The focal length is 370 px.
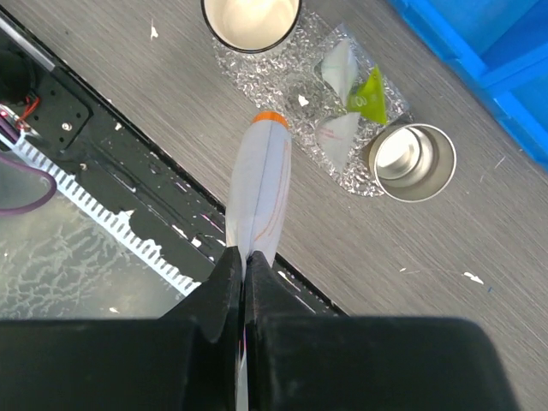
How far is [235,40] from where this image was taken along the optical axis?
33.3cm

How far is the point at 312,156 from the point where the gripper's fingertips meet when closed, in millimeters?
316

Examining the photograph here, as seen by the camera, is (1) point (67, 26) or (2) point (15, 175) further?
(2) point (15, 175)

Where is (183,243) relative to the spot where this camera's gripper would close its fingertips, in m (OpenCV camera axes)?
(-0.108, 0.031, 0.341)

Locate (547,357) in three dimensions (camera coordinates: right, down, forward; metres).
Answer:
(0.370, 0.206, 0.519)

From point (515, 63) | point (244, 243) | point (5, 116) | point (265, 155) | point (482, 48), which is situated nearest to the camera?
point (244, 243)

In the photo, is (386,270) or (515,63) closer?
(515,63)

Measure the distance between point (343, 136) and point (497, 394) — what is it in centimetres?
30.1

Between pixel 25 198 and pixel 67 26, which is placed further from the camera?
pixel 25 198

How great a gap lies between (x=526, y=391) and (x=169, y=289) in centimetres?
52.0

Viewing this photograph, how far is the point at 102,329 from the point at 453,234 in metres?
0.506

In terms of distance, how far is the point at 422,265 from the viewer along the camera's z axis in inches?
19.26

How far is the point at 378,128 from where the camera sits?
0.362m

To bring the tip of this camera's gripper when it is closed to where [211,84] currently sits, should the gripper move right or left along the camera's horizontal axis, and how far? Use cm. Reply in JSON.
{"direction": "left", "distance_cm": 6.2}

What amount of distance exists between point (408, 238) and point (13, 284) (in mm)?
560

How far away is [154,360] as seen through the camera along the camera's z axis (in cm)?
3.0

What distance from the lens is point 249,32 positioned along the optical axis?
33.3 cm

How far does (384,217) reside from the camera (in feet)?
1.554

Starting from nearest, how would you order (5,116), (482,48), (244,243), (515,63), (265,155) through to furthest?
(244,243)
(265,155)
(515,63)
(482,48)
(5,116)

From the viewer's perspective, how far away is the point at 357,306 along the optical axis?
1.672 feet

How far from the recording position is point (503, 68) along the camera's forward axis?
1.149 feet

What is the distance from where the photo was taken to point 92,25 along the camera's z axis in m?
0.422

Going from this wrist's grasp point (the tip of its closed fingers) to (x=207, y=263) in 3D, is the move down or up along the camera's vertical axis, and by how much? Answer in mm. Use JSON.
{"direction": "down", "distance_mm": 58}

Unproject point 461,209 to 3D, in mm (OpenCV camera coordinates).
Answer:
(229, 5, 468)

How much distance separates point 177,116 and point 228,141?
69 millimetres

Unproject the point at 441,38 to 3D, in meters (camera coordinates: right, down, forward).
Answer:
(0.161, -0.162, 0.368)

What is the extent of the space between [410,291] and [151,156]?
382 mm
